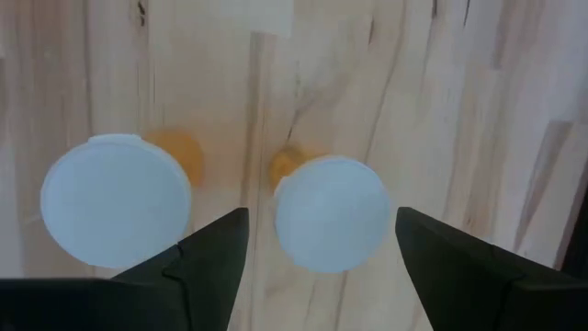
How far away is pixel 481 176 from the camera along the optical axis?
0.20m

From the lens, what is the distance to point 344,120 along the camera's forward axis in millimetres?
172

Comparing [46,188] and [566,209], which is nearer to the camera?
[46,188]

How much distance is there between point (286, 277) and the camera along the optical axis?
187 mm

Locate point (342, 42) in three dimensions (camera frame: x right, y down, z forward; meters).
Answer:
(0.026, -0.068, 0.163)

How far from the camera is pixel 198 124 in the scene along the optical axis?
0.16 metres

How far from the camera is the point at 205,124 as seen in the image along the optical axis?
0.16 m

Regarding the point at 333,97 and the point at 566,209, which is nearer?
the point at 333,97

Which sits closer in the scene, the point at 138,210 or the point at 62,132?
the point at 138,210

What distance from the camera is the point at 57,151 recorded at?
0.489 feet

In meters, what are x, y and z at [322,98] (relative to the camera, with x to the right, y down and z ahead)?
(0.015, -0.038, 0.167)

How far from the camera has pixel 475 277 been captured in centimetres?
6.6

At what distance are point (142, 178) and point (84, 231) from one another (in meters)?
0.03

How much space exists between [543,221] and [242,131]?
0.22 metres

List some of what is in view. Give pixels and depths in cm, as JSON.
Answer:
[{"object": "bottle", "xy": [332, 225], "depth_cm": 10.9}]

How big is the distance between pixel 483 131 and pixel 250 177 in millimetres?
151

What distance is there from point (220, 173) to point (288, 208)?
0.07m

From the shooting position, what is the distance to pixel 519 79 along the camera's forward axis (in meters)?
0.19
